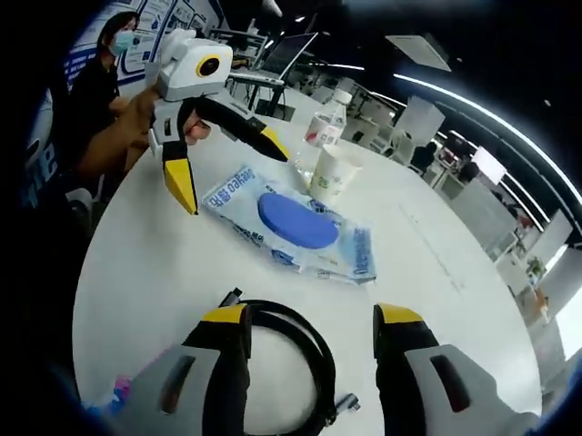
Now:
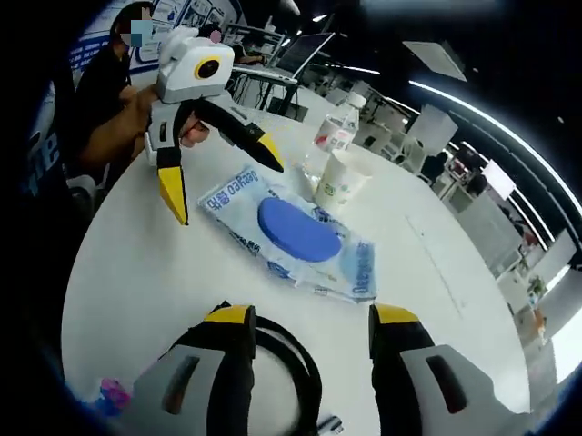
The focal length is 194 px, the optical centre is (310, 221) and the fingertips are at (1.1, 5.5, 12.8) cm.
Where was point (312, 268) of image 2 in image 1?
[314, 253]
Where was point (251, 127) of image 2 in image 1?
[253, 121]
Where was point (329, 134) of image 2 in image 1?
[319, 131]
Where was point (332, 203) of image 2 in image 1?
[326, 195]
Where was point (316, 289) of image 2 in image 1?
[318, 273]
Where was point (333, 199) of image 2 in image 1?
[327, 191]
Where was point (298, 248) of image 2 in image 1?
[299, 236]
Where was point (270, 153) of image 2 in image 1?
[273, 143]
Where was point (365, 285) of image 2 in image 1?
[364, 267]
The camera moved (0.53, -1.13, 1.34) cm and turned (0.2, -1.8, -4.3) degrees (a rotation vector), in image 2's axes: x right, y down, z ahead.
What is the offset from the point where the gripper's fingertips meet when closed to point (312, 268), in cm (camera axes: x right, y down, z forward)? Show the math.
Match in image 1: (314, 253)
Lens distortion: small
Without the rotation = (314, 253) rotated by (-0.2, 1.8, 4.3) degrees = (318, 254)
Disparity in y = 254 - 268 = -14 px
Pixels from centre = 254 - 221 = 33 px
Depth = (focal length * move down - pixels from centre * move ahead) / disparity = (194 * (-1.13) - 33 * 1.34) / (-14) = (-219.22 - 44.22) / (-14) = -263.44 / (-14) = 18.8 cm
Right of the camera = (x - centre x) * depth / focal length = (312 - 310) * 18.8 / 194 = 0.2 cm
Down from the camera = (y - centre y) * depth / focal length = (268 - 221) * 18.8 / 194 = 4.6 cm
From the fingertips = (right, down, depth) - fingertips = (0.2, 4.6, 18.8) - (1.1, 5.5, 12.8) = (-0.9, -0.9, 6.0) cm
Between the fingers? no
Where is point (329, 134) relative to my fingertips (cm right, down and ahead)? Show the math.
Match in image 1: (319, 131)
Lens distortion: small
Without the rotation = (319, 131) rotated by (-0.2, 1.8, 4.3) degrees = (332, 133)
Disparity in x = 332 - 329 = 3 px, too small to triangulate
Depth by eye ~ 29.3 cm
Right of the camera ~ 3.1 cm
Down from the camera ~ -14.1 cm
From the fingertips = (right, down, depth) - fingertips = (3.1, -14.1, 29.3) - (1.1, 5.5, 12.8) = (2.0, -19.6, 16.5) cm
Between the fingers? no
